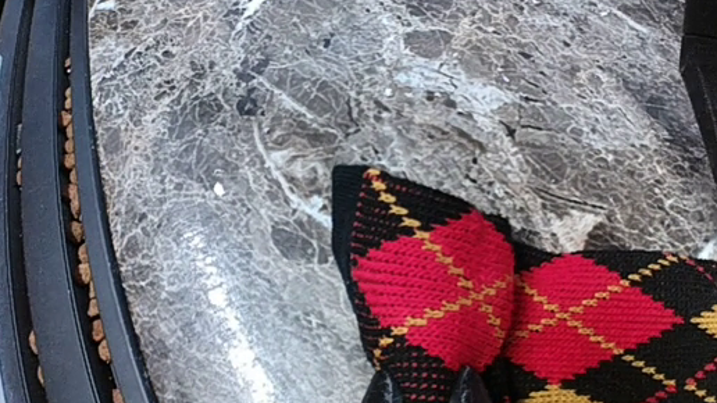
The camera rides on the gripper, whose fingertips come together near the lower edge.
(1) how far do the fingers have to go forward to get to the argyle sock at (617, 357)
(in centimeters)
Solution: About 0.7 cm along the axis.
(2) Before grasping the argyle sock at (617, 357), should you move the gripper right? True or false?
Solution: True.
